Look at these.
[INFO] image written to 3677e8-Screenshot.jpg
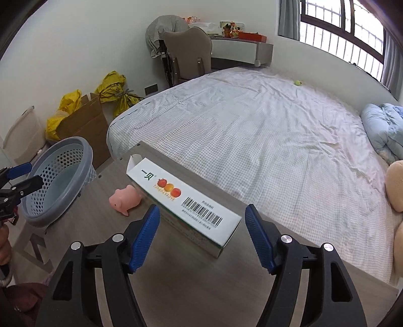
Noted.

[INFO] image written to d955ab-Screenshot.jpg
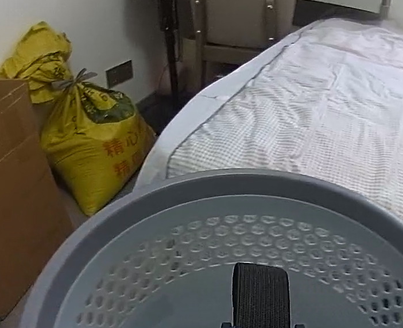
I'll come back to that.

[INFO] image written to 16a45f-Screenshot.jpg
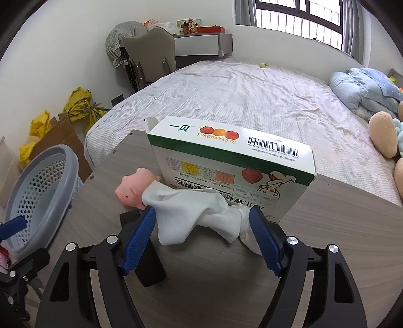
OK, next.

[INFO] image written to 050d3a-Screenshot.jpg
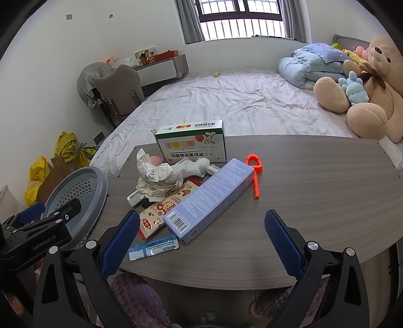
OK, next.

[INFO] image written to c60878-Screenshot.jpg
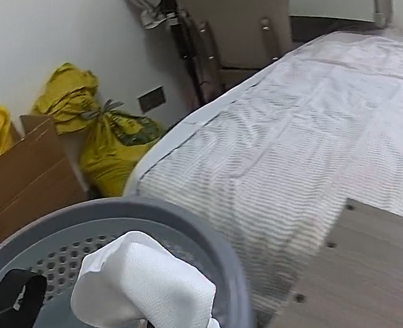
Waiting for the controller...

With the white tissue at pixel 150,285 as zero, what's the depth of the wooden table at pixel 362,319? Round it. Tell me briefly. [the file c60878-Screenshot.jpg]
8 cm more distance.
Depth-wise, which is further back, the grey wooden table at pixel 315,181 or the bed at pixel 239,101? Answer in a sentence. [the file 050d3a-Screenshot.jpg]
The bed is further away.
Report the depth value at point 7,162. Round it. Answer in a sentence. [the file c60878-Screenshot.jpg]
Its depth is about 84 cm.
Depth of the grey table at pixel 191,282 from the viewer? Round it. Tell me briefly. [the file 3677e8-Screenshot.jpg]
15 cm.
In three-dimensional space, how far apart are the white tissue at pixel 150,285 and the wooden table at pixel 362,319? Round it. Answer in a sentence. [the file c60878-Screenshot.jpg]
I'd say 16 cm.
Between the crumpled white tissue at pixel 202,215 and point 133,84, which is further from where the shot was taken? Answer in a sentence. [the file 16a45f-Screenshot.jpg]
Point 133,84 sits farther back.
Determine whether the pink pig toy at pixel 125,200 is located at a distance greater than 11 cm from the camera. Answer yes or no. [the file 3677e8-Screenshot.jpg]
Yes
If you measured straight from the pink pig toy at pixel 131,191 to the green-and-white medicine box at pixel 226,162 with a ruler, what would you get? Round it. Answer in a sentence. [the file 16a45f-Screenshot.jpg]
That's roughly 10 cm.
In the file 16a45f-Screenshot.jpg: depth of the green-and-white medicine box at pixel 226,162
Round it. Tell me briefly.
10 cm, roughly.
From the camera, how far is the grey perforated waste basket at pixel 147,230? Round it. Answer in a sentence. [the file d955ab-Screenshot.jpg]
I'd estimate 25 cm.
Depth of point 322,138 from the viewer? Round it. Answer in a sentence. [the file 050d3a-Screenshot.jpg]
It's about 30 cm away.
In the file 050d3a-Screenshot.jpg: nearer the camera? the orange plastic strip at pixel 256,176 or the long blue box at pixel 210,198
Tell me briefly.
Should be the long blue box.
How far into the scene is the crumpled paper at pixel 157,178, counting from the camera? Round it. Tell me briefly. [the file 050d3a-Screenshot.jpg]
About 23 cm from the camera.
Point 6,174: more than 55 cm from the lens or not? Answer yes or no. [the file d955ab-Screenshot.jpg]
Yes
